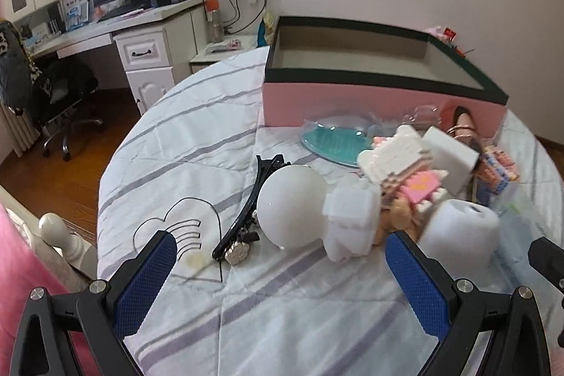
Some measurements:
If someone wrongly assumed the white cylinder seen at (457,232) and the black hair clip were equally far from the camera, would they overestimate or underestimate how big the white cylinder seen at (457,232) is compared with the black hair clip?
overestimate
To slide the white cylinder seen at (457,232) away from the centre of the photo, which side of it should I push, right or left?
left
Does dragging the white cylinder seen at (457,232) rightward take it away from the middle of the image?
yes
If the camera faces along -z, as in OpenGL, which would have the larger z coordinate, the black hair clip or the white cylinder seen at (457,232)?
the white cylinder
